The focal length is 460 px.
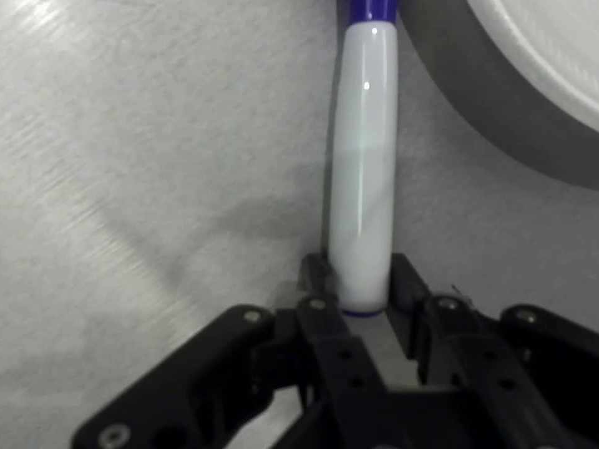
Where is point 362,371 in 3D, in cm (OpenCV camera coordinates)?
(1.3, 3.0, 9.4)

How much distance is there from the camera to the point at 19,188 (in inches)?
6.07

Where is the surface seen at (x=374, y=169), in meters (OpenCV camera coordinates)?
(0.024, -0.018, 0.151)

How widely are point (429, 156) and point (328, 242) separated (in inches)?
2.03

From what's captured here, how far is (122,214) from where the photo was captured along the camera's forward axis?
16.1 centimetres

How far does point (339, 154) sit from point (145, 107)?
68 mm

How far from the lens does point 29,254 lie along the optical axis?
0.160 m

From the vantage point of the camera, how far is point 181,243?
0.167 metres

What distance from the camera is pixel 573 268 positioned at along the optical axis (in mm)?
196

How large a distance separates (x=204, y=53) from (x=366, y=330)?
11.9 centimetres

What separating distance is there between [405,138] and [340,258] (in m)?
0.052

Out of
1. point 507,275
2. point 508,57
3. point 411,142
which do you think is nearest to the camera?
point 508,57

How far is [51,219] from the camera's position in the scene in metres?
0.158

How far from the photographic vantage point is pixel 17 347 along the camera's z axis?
16.8 centimetres

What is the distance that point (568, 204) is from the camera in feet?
0.619

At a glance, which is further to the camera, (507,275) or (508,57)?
(507,275)

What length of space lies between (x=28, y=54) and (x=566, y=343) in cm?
17.6

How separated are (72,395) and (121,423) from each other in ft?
0.368

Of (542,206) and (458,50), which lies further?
(542,206)

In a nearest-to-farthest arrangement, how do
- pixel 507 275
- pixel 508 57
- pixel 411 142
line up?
pixel 508 57, pixel 411 142, pixel 507 275

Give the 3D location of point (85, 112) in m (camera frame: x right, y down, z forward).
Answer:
(-0.073, -0.038, 0.152)

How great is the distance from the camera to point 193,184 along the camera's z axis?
0.534ft

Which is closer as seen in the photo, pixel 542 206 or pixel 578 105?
pixel 578 105
